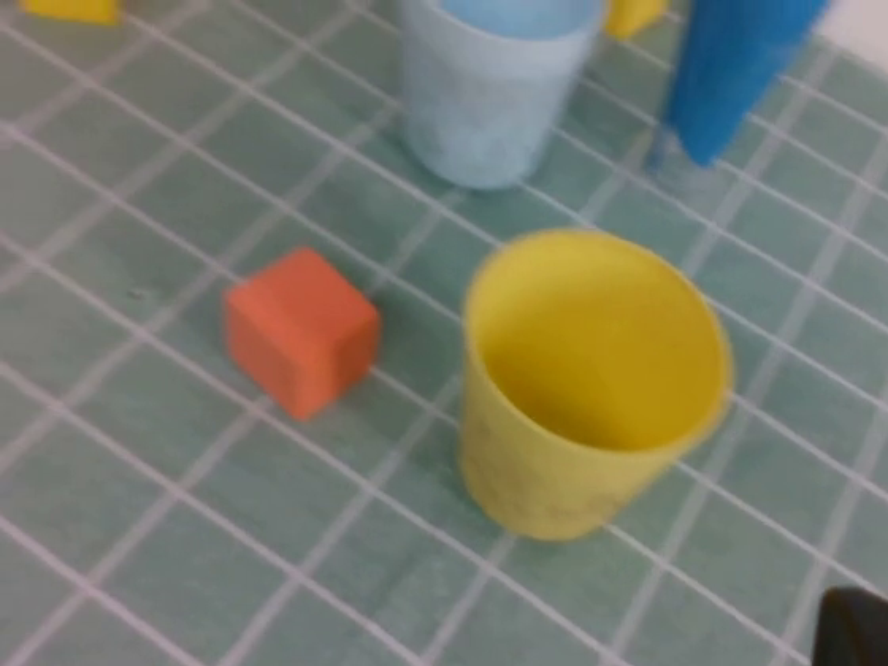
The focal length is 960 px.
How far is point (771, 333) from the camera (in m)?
0.419
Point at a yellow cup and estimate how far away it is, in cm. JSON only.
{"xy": [589, 382], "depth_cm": 34.8}
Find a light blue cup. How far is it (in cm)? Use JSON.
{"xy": [484, 95], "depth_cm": 37.0}
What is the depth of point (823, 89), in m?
0.519
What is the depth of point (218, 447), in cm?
33.4
